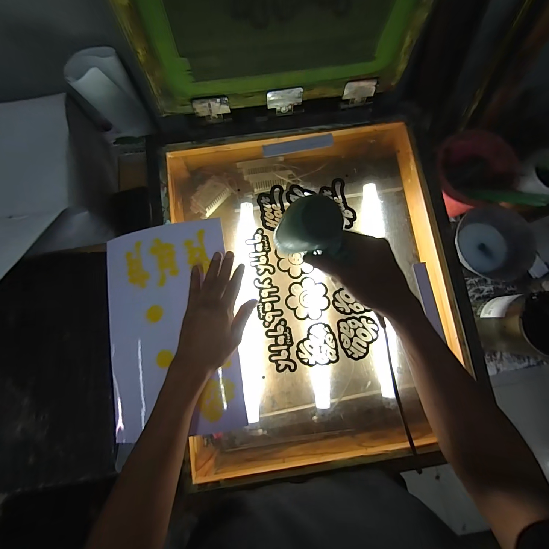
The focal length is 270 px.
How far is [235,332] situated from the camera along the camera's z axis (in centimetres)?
39.3

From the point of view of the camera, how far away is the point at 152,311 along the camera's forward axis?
0.431 metres

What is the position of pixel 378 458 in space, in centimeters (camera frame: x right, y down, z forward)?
(15.4, 27.3, 40.6)

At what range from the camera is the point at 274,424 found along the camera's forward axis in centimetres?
49.6

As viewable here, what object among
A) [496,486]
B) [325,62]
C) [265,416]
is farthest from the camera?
[265,416]

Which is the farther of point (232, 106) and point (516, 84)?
point (516, 84)

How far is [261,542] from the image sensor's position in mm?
237

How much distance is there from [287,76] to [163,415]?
20.24 inches

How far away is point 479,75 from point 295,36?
41.9cm

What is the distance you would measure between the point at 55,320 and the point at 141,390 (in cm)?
24.1

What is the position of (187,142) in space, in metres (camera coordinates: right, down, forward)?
(-0.155, -0.235, 0.489)

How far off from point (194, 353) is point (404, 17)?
53.8cm

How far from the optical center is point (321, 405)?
1.648ft

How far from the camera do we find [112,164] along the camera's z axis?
618 mm

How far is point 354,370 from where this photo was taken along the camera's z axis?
0.531 meters

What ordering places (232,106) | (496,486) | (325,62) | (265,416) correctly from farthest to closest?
(265,416) → (232,106) → (325,62) → (496,486)

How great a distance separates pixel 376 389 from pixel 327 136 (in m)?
0.473

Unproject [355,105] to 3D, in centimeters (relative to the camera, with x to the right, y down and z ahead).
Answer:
(14.5, -30.4, 49.1)

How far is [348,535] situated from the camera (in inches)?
9.60

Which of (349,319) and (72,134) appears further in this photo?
(72,134)

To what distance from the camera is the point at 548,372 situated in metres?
1.276

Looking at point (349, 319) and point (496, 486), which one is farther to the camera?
point (349, 319)

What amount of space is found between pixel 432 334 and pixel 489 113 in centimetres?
56.5
